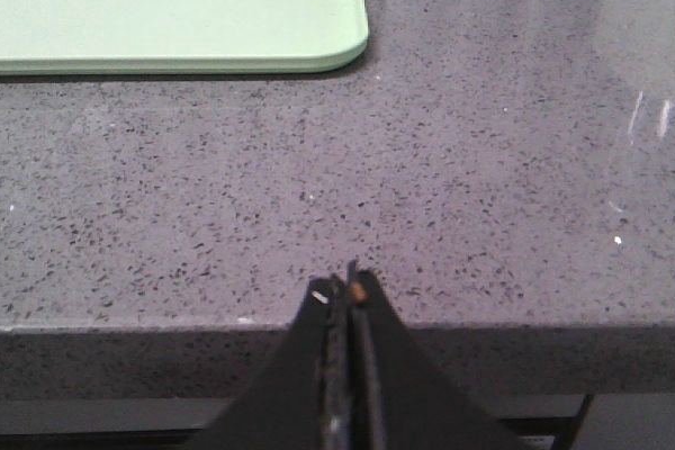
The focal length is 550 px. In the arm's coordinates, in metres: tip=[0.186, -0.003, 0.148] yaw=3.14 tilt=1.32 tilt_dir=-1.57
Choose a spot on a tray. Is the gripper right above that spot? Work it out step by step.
Tray: at (104, 2)
Where the gripper would land: (355, 438)
Gap right in the image ≈ -0.163 m
Gap up in the image ≈ 0.304 m
Image right, in the arm's axes = (cos(yaw), sin(yaw)) = (cos(3.14), sin(3.14)) = (-1.000, 0.002)
Image up, in the arm's axes = (-sin(yaw), cos(yaw)) = (-0.002, -1.000)
Move = gap right · image right + gap up · image up = -0.163 · (-1.000, 0.002) + 0.304 · (-0.002, -1.000) = (0.162, -0.304) m
Target = tip + move = (0.186, -0.003) + (0.162, -0.304) = (0.348, -0.307) m
Distance to move = √(0.162² + (-0.304)²) = 0.344 m
Lined up (within 0.02 m)? 0.344 ≥ 0.02, so no
